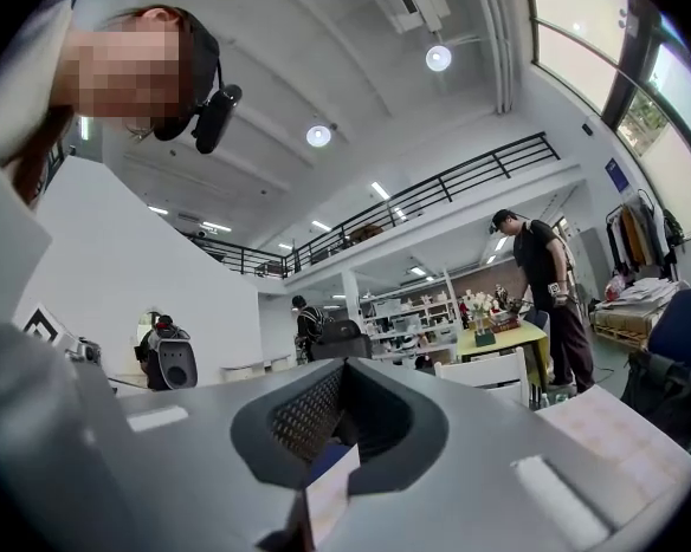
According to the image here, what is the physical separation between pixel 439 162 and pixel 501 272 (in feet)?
15.656

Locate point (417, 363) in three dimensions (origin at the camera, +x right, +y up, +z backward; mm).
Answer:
(1385, -1708, -3140)

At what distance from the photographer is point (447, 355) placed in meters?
3.257

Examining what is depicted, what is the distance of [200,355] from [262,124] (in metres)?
5.280

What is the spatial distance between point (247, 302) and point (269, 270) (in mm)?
2629

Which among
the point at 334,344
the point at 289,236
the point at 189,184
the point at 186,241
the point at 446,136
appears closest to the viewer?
the point at 334,344

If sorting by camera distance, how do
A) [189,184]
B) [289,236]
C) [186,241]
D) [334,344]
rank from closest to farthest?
[334,344] → [186,241] → [189,184] → [289,236]

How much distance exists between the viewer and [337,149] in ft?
15.435

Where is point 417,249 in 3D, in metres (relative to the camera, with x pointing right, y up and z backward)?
(1.598, 0.579, -3.795)

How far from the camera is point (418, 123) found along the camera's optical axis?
346.8cm

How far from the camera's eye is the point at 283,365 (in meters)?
2.677

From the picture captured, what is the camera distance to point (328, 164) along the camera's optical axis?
499.1 cm

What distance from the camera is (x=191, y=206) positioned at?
202.98 inches

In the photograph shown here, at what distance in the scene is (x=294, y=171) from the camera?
532.7 centimetres

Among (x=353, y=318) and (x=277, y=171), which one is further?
(x=277, y=171)

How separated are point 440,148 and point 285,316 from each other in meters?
6.944

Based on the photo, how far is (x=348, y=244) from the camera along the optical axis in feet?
15.318

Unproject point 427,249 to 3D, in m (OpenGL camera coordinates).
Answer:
(1.945, 0.612, -3.969)

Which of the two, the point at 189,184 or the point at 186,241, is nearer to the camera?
the point at 186,241

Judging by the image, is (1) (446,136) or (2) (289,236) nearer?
(1) (446,136)

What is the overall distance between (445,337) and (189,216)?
355.22 inches

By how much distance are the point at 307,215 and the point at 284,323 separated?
12.653 ft

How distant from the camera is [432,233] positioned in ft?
10.074
